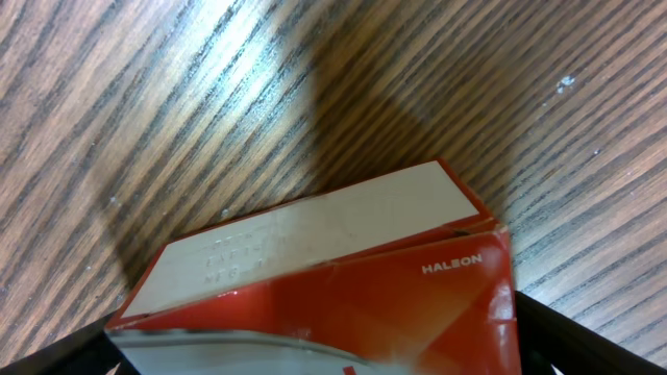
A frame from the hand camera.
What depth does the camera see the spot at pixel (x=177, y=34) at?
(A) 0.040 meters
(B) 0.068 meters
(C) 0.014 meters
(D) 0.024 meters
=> B
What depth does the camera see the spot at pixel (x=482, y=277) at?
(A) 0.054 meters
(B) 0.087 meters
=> A
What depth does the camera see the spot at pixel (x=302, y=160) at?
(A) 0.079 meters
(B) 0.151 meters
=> A
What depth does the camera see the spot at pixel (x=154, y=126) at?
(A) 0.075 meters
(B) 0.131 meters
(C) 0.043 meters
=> A
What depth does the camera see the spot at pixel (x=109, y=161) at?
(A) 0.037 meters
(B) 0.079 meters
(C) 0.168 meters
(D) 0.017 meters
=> B
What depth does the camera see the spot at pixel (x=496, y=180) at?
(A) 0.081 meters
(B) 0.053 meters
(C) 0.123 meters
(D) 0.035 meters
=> A
